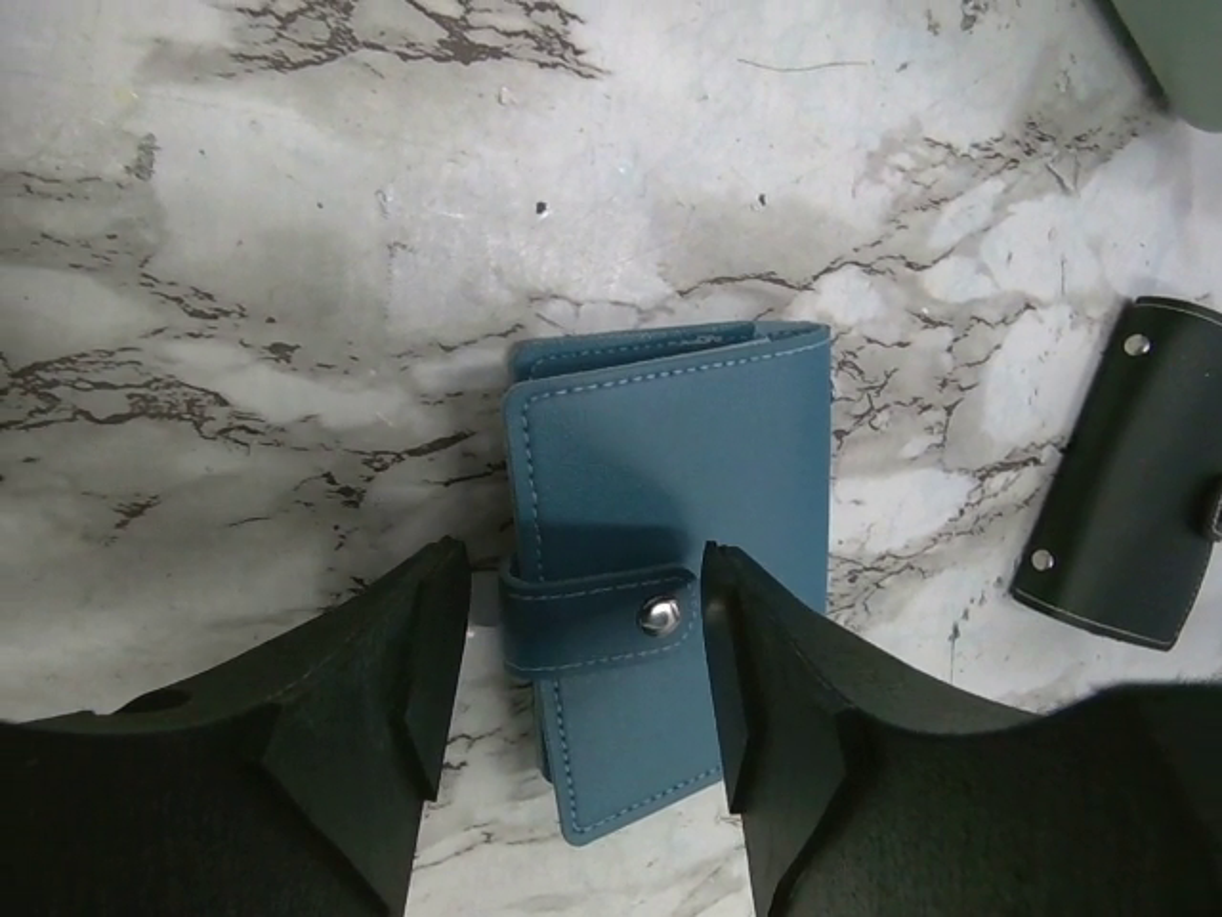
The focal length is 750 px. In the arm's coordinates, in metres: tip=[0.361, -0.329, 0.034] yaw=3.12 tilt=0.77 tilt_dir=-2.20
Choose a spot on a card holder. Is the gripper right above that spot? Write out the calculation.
Card holder: at (663, 440)
Where the gripper would land: (583, 562)
Offset right in the image ≈ 0.016 m
Offset up in the image ≈ 0.023 m
Image right, in the arm's axes = (cos(yaw), sin(yaw)) = (cos(3.12), sin(3.12)) = (-1.000, 0.022)
Image up, in the arm's axes = (-sin(yaw), cos(yaw)) = (-0.022, -1.000)
Move = offset right * image right + offset up * image up = 0.016 * (-1.000, 0.022) + 0.023 * (-0.022, -1.000) = (-0.017, -0.023) m
Target = tip + move = (0.361, -0.329) + (-0.017, -0.023) = (0.344, -0.352) m
Length of the move = sqrt((-0.017)^2 + (-0.023)^2) = 0.029 m
Lined up (within 0.02 m)? 0.029 >= 0.02, so no
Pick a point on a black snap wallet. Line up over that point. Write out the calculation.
Black snap wallet: at (1127, 533)
Where the gripper would land: (583, 562)
Offset right in the image ≈ 0.190 m
Offset up in the image ≈ -0.026 m (as if seen from straight overhead; perspective puts the point's pixel above the landing spot)
Image right, in the arm's axes = (cos(yaw), sin(yaw)) = (cos(3.12), sin(3.12)) = (-1.000, 0.022)
Image up, in the arm's axes = (-sin(yaw), cos(yaw)) = (-0.022, -1.000)
Move = offset right * image right + offset up * image up = 0.190 * (-1.000, 0.022) + (-0.026) * (-0.022, -1.000) = (-0.189, 0.030) m
Target = tip + move = (0.361, -0.329) + (-0.189, 0.030) = (0.172, -0.299) m
Length of the move = sqrt((-0.189)^2 + 0.030^2) = 0.191 m
Lined up already (within 0.02 m)? 0.191 >= 0.02, so no
